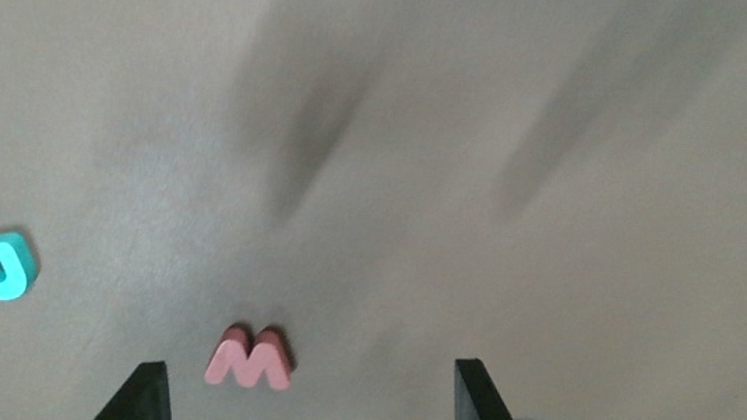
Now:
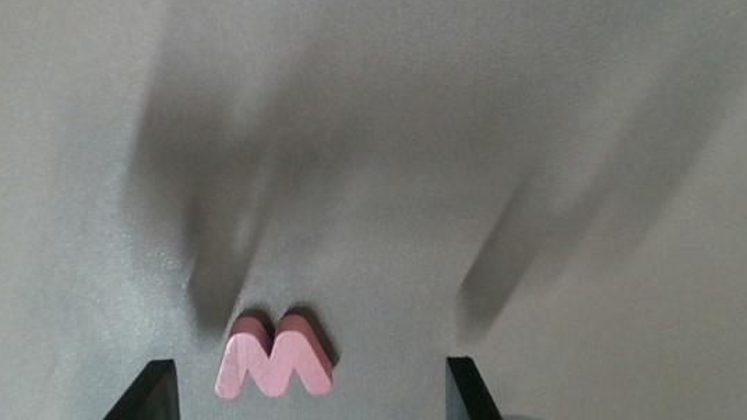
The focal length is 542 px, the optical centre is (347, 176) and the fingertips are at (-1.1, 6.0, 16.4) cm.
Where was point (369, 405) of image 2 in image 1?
[314, 401]
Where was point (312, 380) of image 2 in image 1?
[275, 378]
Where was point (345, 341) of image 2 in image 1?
[304, 354]
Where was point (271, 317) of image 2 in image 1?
[253, 331]
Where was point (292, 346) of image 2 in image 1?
[265, 354]
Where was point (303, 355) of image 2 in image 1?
[272, 361]
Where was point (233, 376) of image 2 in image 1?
[220, 368]
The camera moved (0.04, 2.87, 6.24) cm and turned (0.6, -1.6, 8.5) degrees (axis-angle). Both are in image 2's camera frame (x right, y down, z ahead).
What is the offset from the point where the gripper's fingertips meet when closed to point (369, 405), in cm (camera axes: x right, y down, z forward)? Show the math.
In image 1: (314, 401)
Lens distortion: small
With the camera's turn undone = (314, 401) rotated by (-0.6, 1.6, -8.5) degrees = (363, 409)
Disparity in x = 363 - 369 = -6 px, too small to triangulate
Estimated depth ~ 17.7 cm
Right of the camera = (x - centre x) * depth / focal length = (369 - 347) * 17.7 / 542 = 0.7 cm
Down from the camera = (y - centre y) * depth / focal length = (405 - 176) * 17.7 / 542 = 7.5 cm
From the fingertips = (right, down, depth) - fingertips = (0.7, 7.5, 17.7) - (-1.1, 6.0, 16.4) = (1.8, 1.5, 1.3) cm
Would the fingertips close on that exact spot? maybe
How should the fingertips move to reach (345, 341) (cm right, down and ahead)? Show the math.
In image 1: (304, 354)
Lens distortion: small
With the camera's turn undone = (304, 354) rotated by (-0.6, 1.6, -8.5) degrees = (346, 363)
Disparity in y = 363 - 341 = 22 px
Pixels from centre = 363 - 176 = 187 px
Depth = (focal length * move down - pixels from centre * move ahead) / disparity = (542 * 2.87 - 187 * 6.24) / 22 = (1555.54 - 1166.88) / 22 = 388.66 / 22 = 17.7 cm
Right of the camera = (x - centre x) * depth / focal length = (345 - 347) * 17.7 / 542 = -0.1 cm
Down from the camera = (y - centre y) * depth / focal length = (341 - 176) * 17.7 / 542 = 5.4 cm
From the fingertips = (right, down, depth) - fingertips = (-0.1, 5.4, 17.7) - (-1.1, 6.0, 16.4) = (1.0, -0.6, 1.3) cm
Would the fingertips close on that exact spot? maybe
